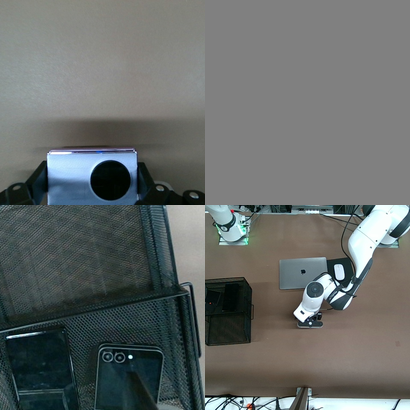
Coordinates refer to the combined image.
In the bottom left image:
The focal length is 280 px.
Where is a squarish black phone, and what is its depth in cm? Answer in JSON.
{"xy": [111, 380], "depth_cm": 31.6}
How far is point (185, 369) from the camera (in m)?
0.324
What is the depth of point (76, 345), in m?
0.322
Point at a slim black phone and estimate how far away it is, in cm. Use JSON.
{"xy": [43, 384], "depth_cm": 32.6}
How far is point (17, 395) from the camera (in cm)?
33.1
